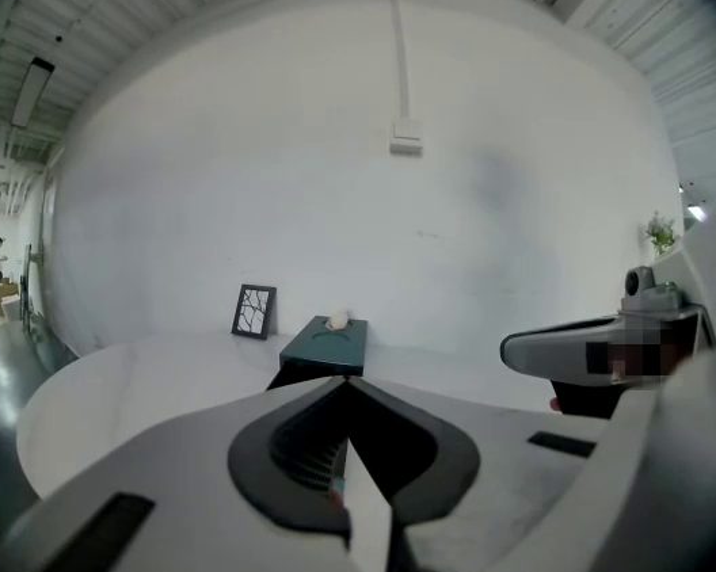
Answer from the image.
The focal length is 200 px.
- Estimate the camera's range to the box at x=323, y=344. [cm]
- ~39 cm
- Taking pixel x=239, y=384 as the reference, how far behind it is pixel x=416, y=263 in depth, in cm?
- ~19 cm
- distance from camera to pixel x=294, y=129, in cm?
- ~49 cm
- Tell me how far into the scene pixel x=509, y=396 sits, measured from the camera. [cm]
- ~34 cm
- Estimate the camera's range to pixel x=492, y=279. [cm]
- ~52 cm
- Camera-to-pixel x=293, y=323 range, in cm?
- ~57 cm
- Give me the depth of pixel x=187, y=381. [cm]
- ~31 cm
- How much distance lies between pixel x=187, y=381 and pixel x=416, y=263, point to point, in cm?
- ~59 cm
